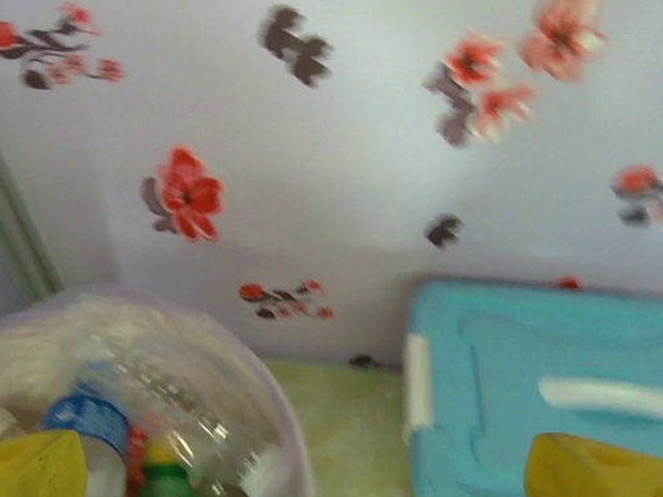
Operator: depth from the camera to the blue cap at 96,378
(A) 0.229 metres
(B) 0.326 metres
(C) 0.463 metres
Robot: B
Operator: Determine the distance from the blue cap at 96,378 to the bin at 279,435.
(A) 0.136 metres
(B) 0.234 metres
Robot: A
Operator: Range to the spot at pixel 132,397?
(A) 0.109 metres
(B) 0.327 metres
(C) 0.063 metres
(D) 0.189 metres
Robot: B
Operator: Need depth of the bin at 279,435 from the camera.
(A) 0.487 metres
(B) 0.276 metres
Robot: B
